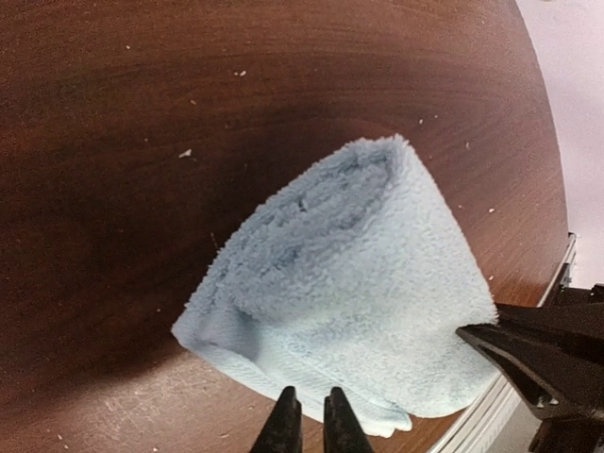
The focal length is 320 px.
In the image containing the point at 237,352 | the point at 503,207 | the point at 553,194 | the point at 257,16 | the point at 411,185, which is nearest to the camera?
the point at 411,185

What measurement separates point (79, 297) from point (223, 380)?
73mm

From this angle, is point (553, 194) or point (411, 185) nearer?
point (411, 185)

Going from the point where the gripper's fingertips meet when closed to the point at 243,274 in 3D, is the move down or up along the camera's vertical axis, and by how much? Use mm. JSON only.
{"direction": "up", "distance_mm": 39}

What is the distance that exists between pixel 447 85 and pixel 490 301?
7.32 inches

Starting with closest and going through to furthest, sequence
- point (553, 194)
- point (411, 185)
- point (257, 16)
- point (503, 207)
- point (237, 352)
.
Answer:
point (411, 185), point (237, 352), point (257, 16), point (503, 207), point (553, 194)

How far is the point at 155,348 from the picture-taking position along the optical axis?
116 millimetres

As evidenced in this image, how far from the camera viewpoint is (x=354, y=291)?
10.4 centimetres

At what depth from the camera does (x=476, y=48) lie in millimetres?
263

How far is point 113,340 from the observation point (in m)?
0.107

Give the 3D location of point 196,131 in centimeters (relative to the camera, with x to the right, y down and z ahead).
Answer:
(-4.8, -4.4, 12.4)

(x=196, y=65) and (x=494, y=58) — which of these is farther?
(x=494, y=58)

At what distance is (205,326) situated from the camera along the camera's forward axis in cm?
11.5

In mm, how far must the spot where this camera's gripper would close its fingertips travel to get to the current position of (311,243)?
51

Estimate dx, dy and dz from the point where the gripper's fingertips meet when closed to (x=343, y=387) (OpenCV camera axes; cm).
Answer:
(1.7, 2.7, 6.2)

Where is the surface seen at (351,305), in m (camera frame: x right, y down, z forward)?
(0.015, 0.024, 0.110)

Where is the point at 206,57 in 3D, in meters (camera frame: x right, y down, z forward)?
(-0.047, -0.081, 0.124)

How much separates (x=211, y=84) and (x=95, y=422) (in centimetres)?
15.8

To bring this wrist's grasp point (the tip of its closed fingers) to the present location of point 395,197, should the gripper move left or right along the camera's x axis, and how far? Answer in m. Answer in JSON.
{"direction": "right", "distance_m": 0.024}

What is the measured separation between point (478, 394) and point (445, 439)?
0.138 metres

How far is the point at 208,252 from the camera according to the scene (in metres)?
0.129

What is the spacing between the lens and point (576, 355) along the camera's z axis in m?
0.113

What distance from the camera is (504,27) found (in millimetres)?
325

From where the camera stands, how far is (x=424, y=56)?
209mm

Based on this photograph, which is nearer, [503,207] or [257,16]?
[257,16]

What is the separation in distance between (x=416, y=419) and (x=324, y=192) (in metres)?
0.209
